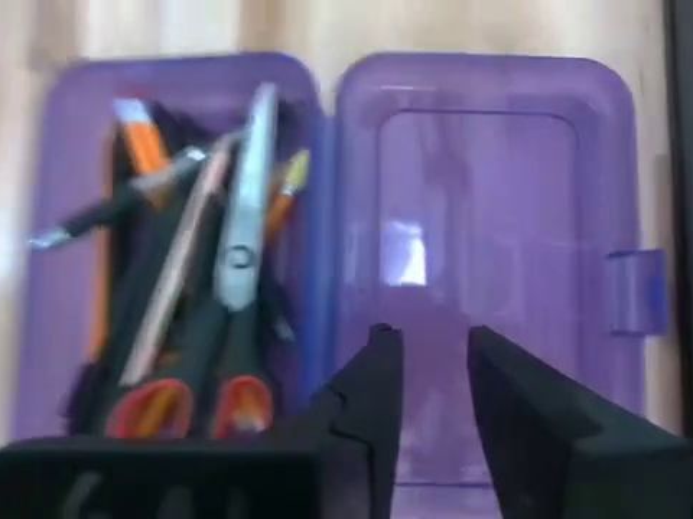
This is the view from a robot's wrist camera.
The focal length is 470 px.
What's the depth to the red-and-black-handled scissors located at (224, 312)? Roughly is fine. 22 cm
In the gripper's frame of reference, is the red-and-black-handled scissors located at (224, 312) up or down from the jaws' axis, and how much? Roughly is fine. down: 4 cm
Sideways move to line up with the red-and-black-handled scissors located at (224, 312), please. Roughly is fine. left: 9 cm
